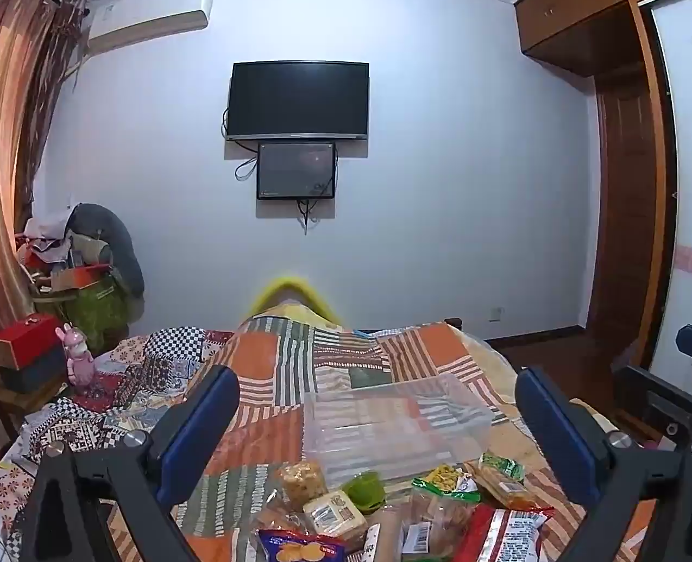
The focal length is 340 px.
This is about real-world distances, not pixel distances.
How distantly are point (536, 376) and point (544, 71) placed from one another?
253.5 cm

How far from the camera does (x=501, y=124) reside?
5.691 ft

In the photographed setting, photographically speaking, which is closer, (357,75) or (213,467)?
(213,467)

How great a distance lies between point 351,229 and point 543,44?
172.1cm

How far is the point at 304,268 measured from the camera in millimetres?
1776

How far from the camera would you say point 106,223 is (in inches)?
56.44

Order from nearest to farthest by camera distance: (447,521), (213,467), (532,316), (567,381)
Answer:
(447,521)
(213,467)
(567,381)
(532,316)

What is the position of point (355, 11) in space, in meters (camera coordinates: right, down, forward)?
(0.009, -1.566, 1.478)

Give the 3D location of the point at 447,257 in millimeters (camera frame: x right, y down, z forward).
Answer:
(587, -139, 1876)

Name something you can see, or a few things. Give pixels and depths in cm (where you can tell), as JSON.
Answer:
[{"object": "wardrobe", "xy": [623, 194], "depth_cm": 161.6}, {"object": "green jelly cup", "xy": [369, 487], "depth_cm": 34.1}, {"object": "pink toy", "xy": [77, 354]}, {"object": "red box", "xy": [25, 338]}, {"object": "red packet", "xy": [492, 547], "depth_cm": 20.6}, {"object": "empty clear plastic box", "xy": [395, 424]}]

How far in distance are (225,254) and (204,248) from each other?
0.122 metres

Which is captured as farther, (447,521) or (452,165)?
(452,165)

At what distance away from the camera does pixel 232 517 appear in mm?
328

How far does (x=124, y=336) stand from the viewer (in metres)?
1.676

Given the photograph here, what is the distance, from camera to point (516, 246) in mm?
1926

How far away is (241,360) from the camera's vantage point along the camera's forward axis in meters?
0.825

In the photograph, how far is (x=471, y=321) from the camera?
1.999 meters

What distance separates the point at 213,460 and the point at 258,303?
1346 millimetres
